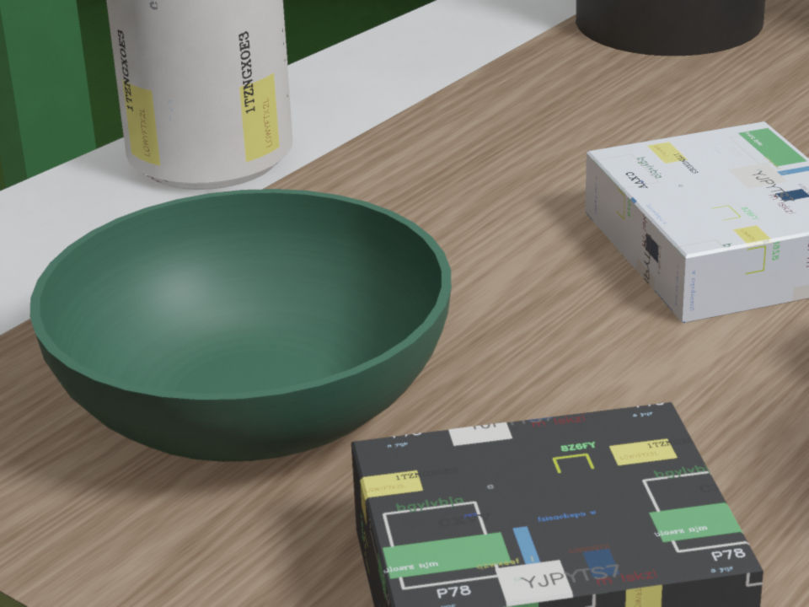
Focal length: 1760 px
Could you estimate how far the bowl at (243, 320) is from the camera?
Roughly 590 mm
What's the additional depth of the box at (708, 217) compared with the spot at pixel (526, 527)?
Roughly 153 mm
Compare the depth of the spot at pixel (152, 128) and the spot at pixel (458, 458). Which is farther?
The spot at pixel (152, 128)
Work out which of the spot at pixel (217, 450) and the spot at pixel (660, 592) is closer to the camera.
The spot at pixel (660, 592)
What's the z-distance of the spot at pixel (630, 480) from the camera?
Roughly 464 mm
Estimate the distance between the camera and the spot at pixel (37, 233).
Roughly 666 mm
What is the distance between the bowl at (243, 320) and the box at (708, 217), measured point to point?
Roughly 162 mm
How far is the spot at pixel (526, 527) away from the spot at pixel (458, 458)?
Roughly 35 mm
